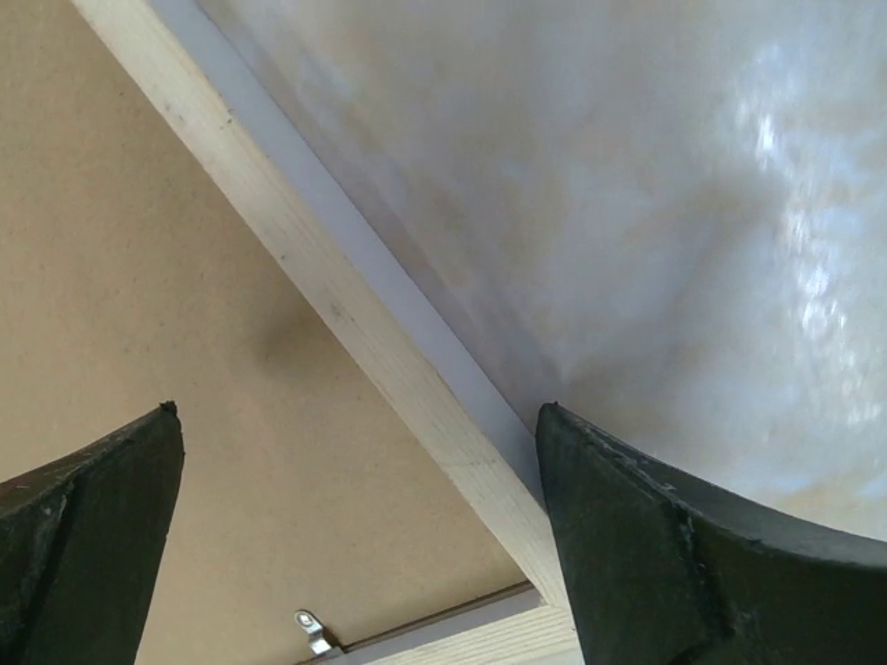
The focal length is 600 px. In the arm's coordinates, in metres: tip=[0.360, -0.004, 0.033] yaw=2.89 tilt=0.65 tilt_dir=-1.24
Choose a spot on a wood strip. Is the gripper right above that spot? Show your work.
Wood strip: at (287, 211)
Spot straight below the gripper: (381, 396)
Offset right in the image: about -0.019 m
Offset up in the image: about 0.050 m
Image right, in the arm's axes = (cos(yaw), sin(yaw)) = (cos(2.89), sin(2.89)) = (-0.969, 0.249)
Image up, in the arm's axes = (-sin(yaw), cos(yaw)) = (-0.249, -0.969)
Move = offset right * image right + offset up * image up = -0.019 * (-0.969, 0.249) + 0.050 * (-0.249, -0.969) = (0.006, -0.053) m
Target = tip + move = (0.360, -0.004) + (0.006, -0.053) = (0.366, -0.057) m
Distance to move = sqrt(0.006^2 + (-0.053)^2) = 0.053 m
Lined up (within 0.02 m)? 0.053 >= 0.02, so no
